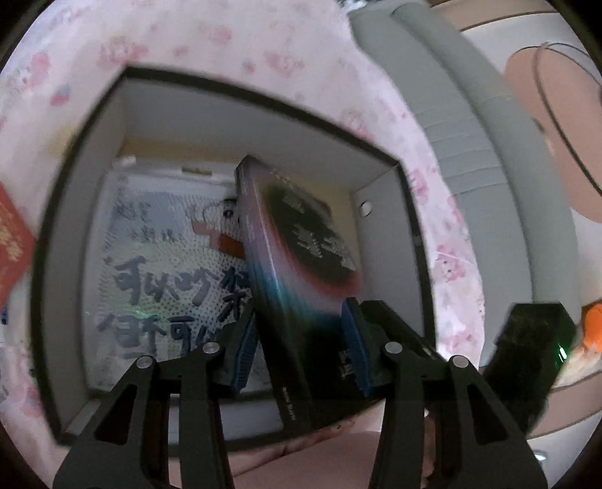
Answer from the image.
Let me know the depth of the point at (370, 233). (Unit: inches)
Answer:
11.2 inches
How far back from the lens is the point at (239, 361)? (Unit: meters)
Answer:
0.077 meters
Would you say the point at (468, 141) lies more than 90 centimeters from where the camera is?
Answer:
no
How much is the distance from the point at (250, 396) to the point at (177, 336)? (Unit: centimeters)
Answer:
7.4 centimeters
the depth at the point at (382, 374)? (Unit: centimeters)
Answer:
6.9 centimeters
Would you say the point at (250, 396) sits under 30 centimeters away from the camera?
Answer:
yes
